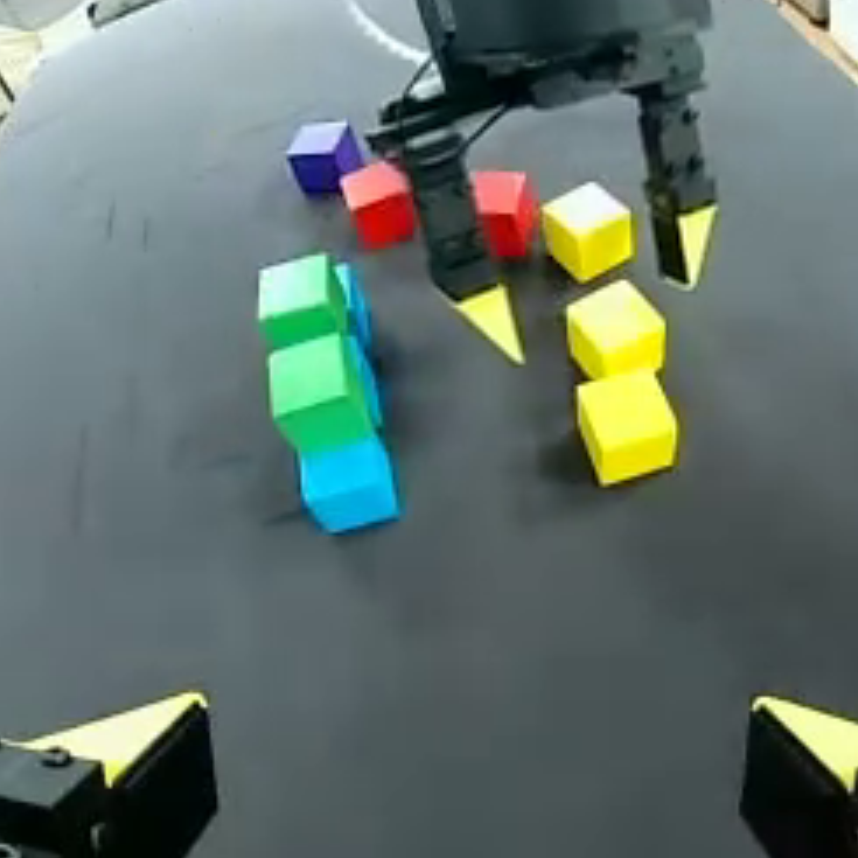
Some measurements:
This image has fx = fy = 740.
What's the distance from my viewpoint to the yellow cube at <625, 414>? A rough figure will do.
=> 11 inches.
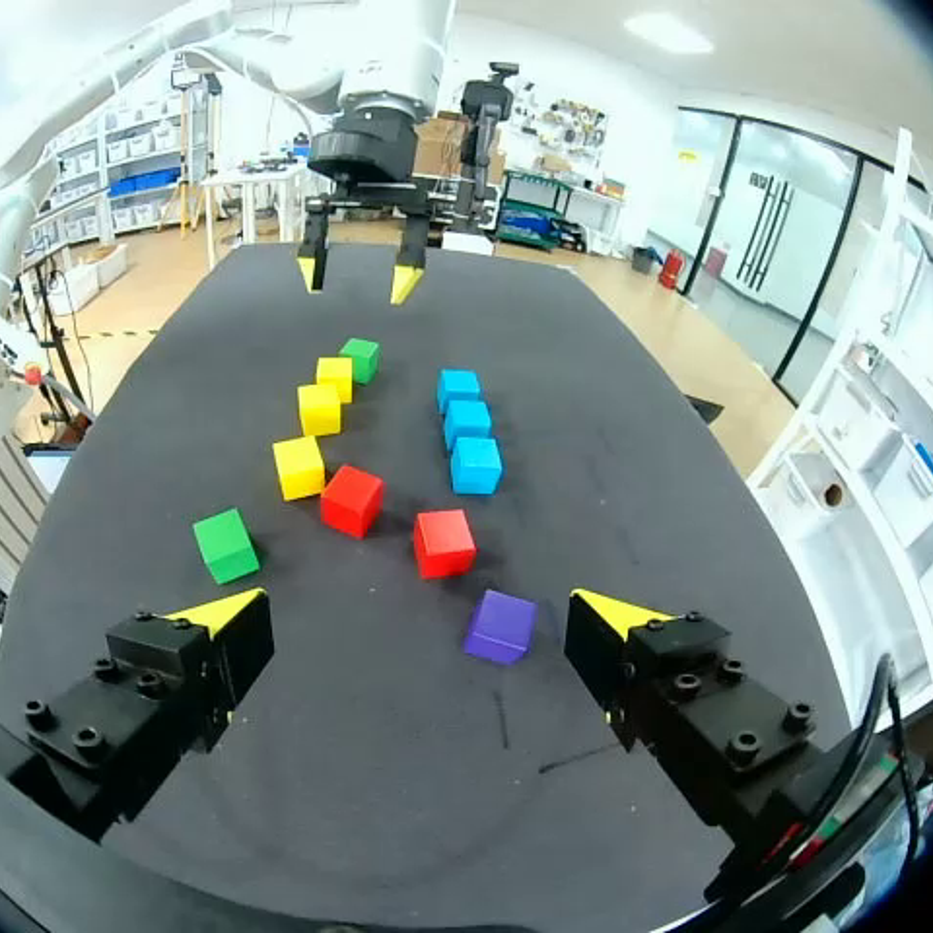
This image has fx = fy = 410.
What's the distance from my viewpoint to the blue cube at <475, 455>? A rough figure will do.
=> 11 inches.
